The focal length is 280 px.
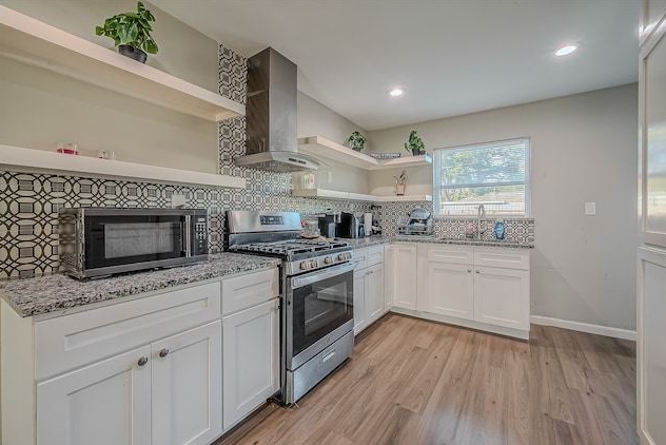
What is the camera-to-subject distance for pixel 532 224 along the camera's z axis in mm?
3126

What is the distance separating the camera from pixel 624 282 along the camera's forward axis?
9.02ft

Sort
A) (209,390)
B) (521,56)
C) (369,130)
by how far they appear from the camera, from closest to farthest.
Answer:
(209,390) < (521,56) < (369,130)

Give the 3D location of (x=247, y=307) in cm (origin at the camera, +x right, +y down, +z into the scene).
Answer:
(-48, 47, 157)

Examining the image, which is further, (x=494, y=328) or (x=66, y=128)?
(x=494, y=328)

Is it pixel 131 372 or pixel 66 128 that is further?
pixel 66 128

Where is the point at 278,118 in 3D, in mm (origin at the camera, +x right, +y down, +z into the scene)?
(-433, -830, 2269)

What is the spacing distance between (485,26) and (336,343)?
2448 millimetres

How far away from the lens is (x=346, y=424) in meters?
1.63

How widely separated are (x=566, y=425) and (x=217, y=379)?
195cm

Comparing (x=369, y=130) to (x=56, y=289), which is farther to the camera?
(x=369, y=130)

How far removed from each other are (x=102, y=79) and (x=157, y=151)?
1.38ft

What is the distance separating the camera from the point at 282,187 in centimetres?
264

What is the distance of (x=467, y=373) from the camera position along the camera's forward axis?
2.13 m

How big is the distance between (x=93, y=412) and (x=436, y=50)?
280 cm

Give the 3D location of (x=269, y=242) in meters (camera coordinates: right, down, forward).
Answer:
(-0.53, 0.16, 2.35)

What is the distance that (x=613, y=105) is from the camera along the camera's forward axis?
2772 mm

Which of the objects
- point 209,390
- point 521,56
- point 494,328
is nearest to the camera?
point 209,390

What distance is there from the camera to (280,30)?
6.35 feet

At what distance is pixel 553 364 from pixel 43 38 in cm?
364

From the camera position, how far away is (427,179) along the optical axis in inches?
146

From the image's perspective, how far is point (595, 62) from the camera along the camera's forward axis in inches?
91.3

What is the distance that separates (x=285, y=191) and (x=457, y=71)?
6.05ft
